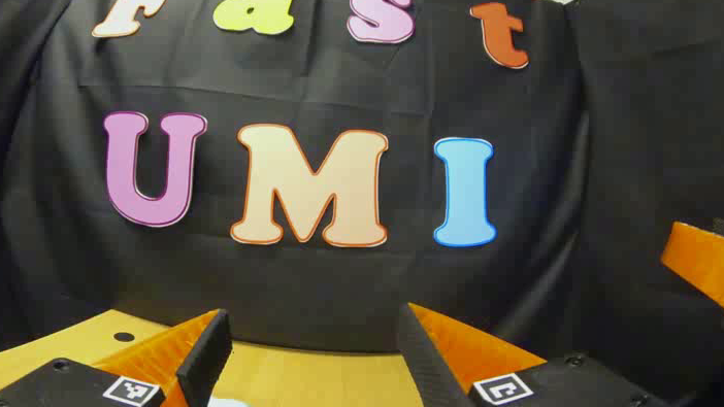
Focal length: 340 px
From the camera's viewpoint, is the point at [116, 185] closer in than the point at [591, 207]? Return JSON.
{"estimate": true}
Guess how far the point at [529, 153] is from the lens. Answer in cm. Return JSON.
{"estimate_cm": 76.8}
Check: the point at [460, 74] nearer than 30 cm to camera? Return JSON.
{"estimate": false}
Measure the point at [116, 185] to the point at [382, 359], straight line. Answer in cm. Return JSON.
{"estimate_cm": 79.9}
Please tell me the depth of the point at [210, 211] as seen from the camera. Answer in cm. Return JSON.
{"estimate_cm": 67.2}
